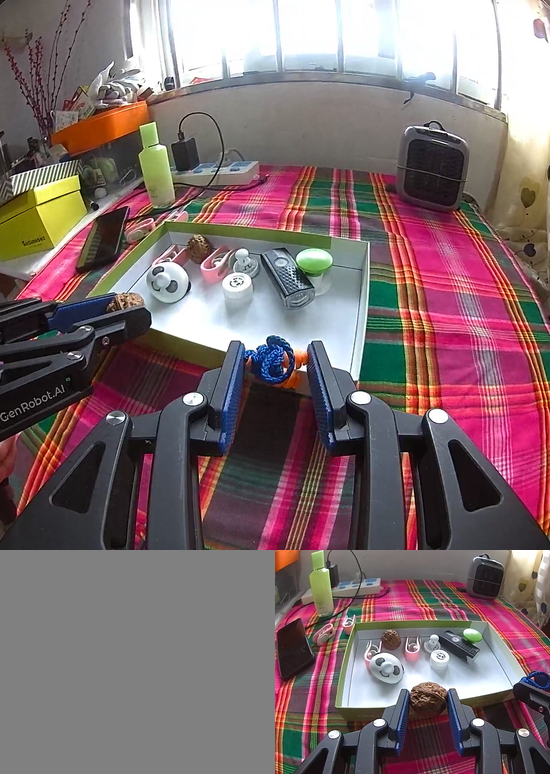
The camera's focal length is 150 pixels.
Taking the walnut at (428,698) as the reference, how far behind it is point (365,614) in depth? -> About 202 millimeters.
Next, the distance between the walnut at (428,698) and point (339,606). -> I get 352 millimeters.
Which has more distance from the camera: point (301,701) or point (462,760)? -> Farther: point (301,701)
